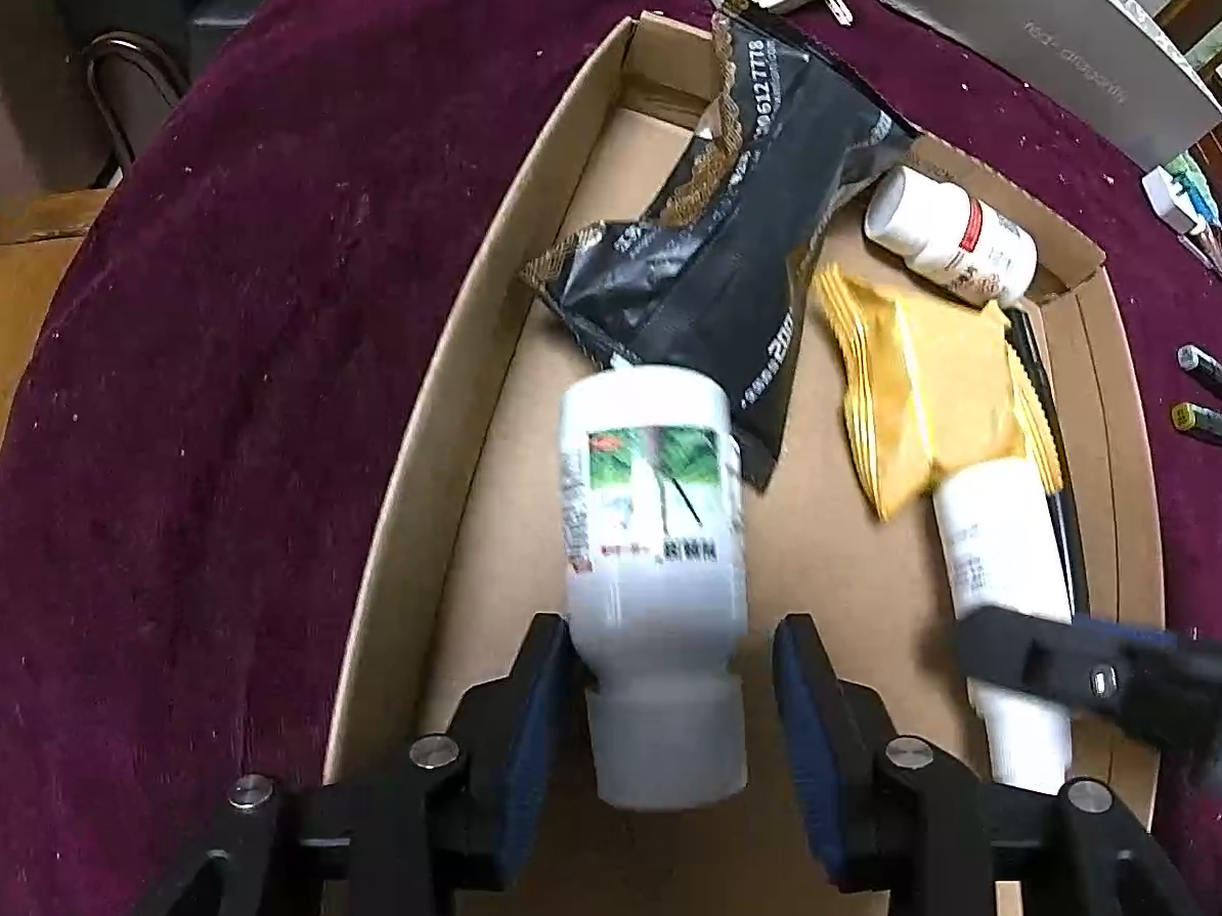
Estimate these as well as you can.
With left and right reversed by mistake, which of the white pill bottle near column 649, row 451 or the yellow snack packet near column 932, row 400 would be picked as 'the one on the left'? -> the yellow snack packet
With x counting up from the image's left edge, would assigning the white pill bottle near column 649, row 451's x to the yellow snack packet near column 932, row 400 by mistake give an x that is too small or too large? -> too small
